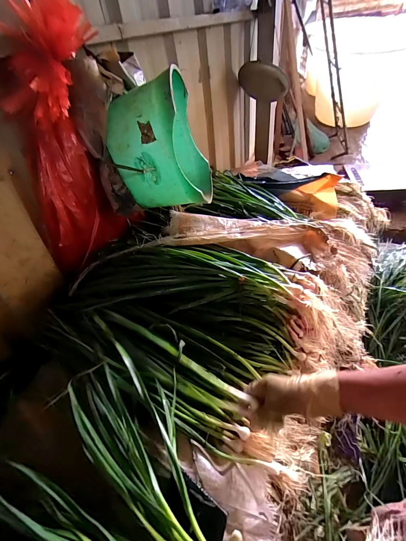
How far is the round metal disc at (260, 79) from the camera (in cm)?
130.4
